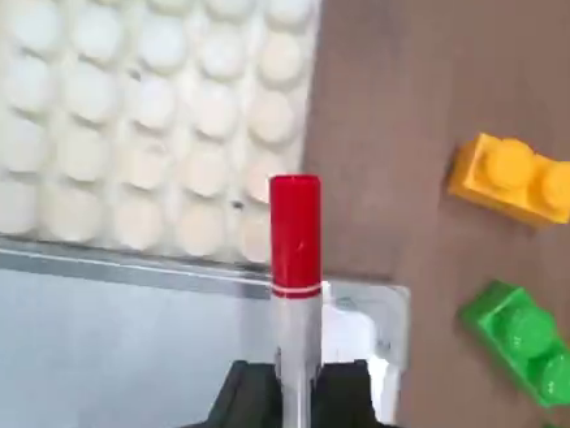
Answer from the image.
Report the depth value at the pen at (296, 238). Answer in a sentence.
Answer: Looking through the camera, the pen at (296, 238) is about 5.3 in away.
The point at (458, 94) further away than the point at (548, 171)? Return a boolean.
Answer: true
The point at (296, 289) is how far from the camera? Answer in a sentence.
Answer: As far as I can tell, the point at (296, 289) is 5.3 in from the camera.
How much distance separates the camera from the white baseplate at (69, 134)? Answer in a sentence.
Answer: The camera's distance to the white baseplate at (69, 134) comes out to 10.4 in.
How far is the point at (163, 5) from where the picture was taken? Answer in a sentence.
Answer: In this image, the depth of the point at (163, 5) is roughly 10.5 in.
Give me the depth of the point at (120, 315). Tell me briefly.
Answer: The depth of the point at (120, 315) is 10.6 in.
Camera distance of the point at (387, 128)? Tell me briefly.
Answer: The depth of the point at (387, 128) is 11.8 in.
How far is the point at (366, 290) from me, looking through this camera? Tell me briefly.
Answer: The point at (366, 290) sits 10.3 in from the camera.
